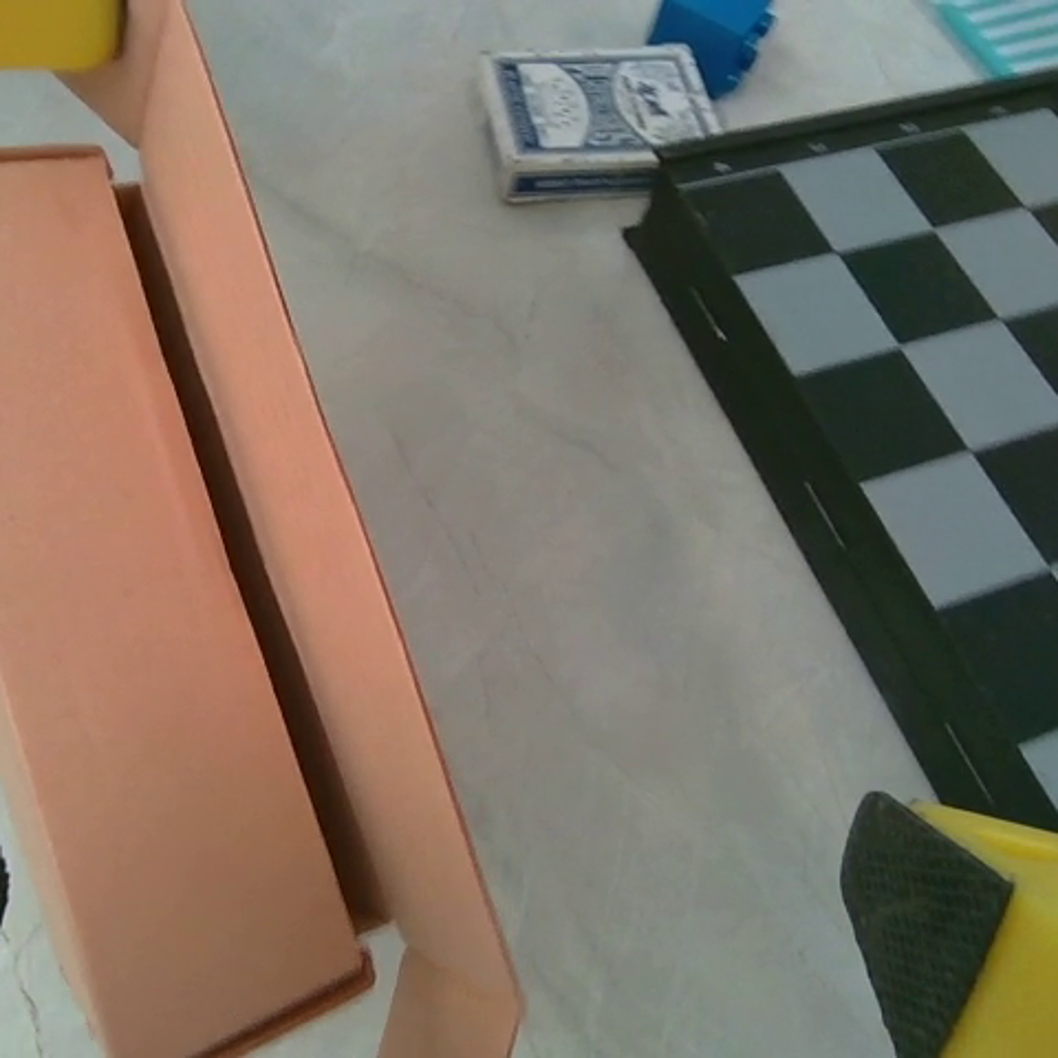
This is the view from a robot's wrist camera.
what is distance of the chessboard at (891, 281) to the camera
about 28.3 cm

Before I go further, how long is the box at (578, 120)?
about 9.2 cm

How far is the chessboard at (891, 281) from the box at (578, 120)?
about 13.1 cm

